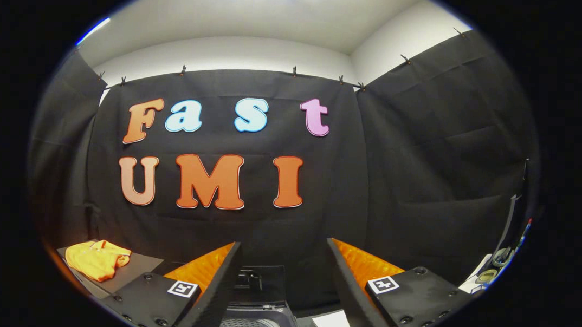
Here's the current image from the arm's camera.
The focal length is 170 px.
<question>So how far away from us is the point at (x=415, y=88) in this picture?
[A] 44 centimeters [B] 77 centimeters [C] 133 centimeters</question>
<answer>[B] 77 centimeters</answer>
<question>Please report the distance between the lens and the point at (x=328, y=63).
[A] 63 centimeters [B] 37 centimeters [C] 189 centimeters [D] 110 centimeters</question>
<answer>[C] 189 centimeters</answer>
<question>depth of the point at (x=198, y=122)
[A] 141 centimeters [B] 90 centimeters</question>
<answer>[B] 90 centimeters</answer>
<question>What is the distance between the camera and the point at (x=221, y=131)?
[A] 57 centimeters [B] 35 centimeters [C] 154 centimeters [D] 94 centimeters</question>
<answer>[D] 94 centimeters</answer>
